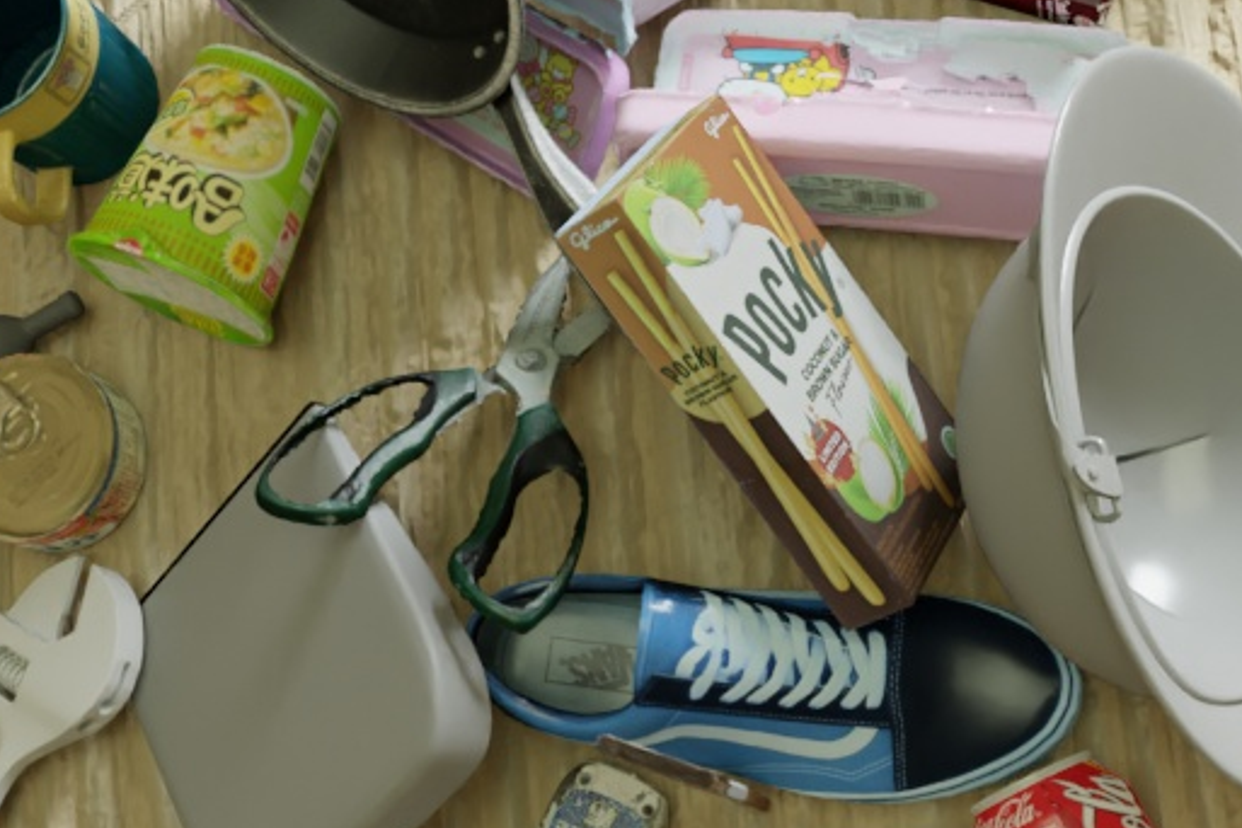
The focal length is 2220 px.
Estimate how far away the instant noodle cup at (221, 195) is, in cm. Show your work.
Edge pixels: (270, 56), (160, 315)
Real size parallel to the image plane ~ 12.4 cm
Size in pixels = sqrt((270 - 160)**2 + (315 - 56)**2) = 281 px
Depth = focal length * real size / size in pixels = 2220 * 12.4 / 281 = 98.0 cm
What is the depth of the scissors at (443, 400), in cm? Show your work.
Edge pixels: (599, 304), (457, 597)
Real size parallel to the image plane ~ 13.4 cm
Size in pixels = sqrt((599 - 457)**2 + (597 - 304)**2) = 326 px
Depth = focal length * real size / size in pixels = 2220 * 13.4 / 326 = 91.3 cm
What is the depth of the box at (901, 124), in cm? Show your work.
Edge pixels: (621, 98), (1055, 134)
Real size parallel to the image plane ~ 17.9 cm
Size in pixels = sqrt((1055 - 621)**2 + (134 - 98)**2) = 435 px
Depth = focal length * real size / size in pixels = 2220 * 17.9 / 435 = 91.4 cm
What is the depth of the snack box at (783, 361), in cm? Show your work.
Edge pixels: (628, 158), (935, 564)
Real size parallel to the image plane ~ 19.4 cm
Size in pixels = sqrt((935 - 628)**2 + (564 - 158)**2) = 509 px
Depth = focal length * real size / size in pixels = 2220 * 19.4 / 509 = 84.6 cm
